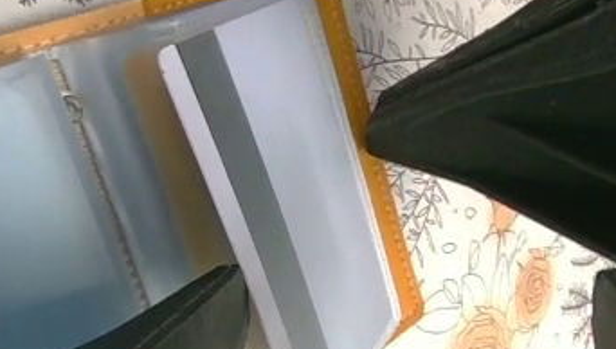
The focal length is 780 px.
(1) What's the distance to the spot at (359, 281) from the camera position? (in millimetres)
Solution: Estimated at 188 millimetres.
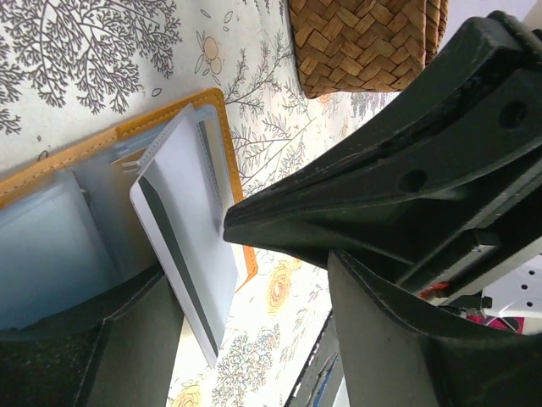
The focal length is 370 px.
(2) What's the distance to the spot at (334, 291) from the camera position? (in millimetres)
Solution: Estimated at 136 millimetres.
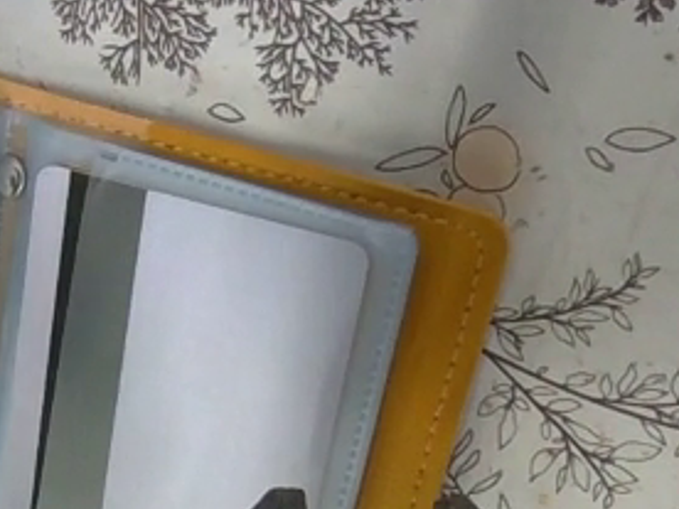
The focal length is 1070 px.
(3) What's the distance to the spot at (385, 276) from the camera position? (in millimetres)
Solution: Estimated at 161 millimetres.
